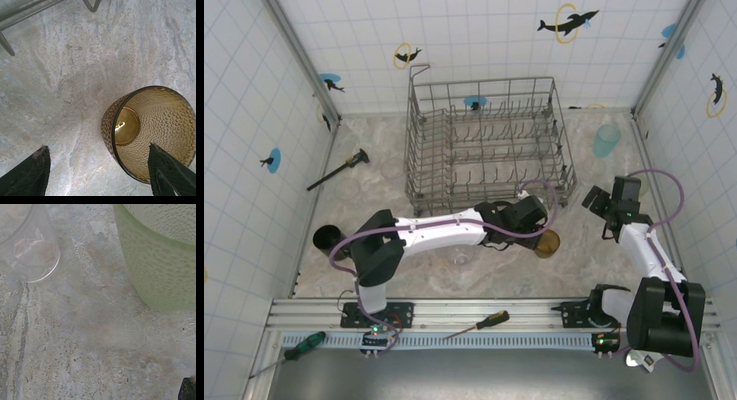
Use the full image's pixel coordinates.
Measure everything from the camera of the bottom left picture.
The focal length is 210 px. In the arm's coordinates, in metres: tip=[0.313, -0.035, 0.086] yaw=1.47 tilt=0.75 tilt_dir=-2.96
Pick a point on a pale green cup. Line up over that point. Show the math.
Pale green cup: at (178, 251)
Going straight down, the gripper lands at: (104, 381)
Error right in the image ≈ 0.043 m
Error up in the image ≈ 0.047 m
Image right, in the arm's axes = (cos(yaw), sin(yaw)) = (cos(1.47), sin(1.47)) = (0.101, 0.995)
Image up, in the arm's axes = (-sin(yaw), cos(yaw)) = (-0.995, 0.101)
Move = error right * image right + error up * image up = 0.043 * (0.101, 0.995) + 0.047 * (-0.995, 0.101) = (-0.042, 0.048) m
New position = tip + move = (0.313, -0.035) + (-0.042, 0.048) = (0.271, 0.013) m
Length of the move = sqrt((-0.042)^2 + 0.048^2) = 0.064 m
Already lined up (within 0.02 m)? 0.064 >= 0.02, so no
